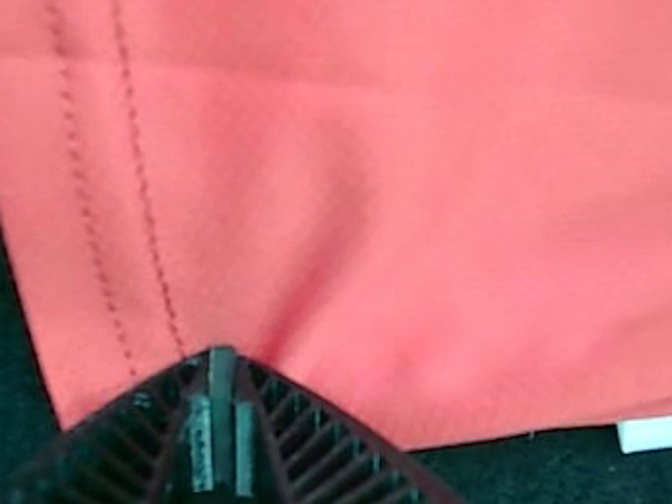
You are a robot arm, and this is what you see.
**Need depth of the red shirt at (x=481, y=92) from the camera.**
126 mm.

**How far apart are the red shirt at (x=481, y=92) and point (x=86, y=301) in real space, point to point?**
63 mm.

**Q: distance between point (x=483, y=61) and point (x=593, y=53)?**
17 mm.

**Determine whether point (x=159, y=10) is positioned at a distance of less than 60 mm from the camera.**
No.

